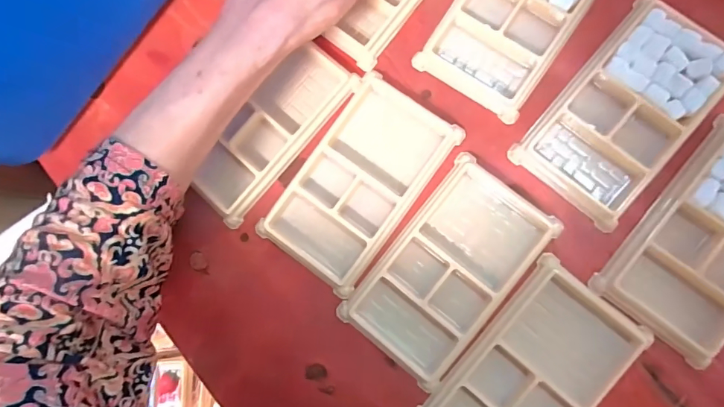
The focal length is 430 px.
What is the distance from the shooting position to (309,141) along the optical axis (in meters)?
0.305

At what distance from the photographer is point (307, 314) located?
296 mm

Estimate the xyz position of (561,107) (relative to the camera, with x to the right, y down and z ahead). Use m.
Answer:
(0.129, -0.062, 0.280)

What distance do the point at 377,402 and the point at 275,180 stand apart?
16.5cm

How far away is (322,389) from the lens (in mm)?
291

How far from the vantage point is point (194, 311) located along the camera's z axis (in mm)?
307

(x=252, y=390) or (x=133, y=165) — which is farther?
(x=252, y=390)

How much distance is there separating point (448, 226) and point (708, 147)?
0.546ft

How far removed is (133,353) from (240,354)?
0.221 ft

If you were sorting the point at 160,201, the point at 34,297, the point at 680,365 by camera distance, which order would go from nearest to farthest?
the point at 34,297
the point at 160,201
the point at 680,365

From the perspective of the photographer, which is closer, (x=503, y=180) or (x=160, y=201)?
(x=160, y=201)

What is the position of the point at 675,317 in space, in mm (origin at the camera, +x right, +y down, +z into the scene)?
(196, 72, 271)

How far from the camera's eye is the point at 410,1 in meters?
0.301

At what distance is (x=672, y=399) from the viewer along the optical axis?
0.872ft

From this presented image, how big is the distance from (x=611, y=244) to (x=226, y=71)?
0.842 feet

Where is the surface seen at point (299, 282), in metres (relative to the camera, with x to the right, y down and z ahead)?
(-0.043, 0.054, 0.300)

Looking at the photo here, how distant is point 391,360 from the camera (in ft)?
0.943

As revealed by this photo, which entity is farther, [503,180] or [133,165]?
[503,180]

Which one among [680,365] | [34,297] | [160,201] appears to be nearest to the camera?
[34,297]

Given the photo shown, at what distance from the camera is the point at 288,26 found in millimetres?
233

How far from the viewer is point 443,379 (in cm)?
28.1

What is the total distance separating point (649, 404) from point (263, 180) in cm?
28.5

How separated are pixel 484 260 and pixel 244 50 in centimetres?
19.5
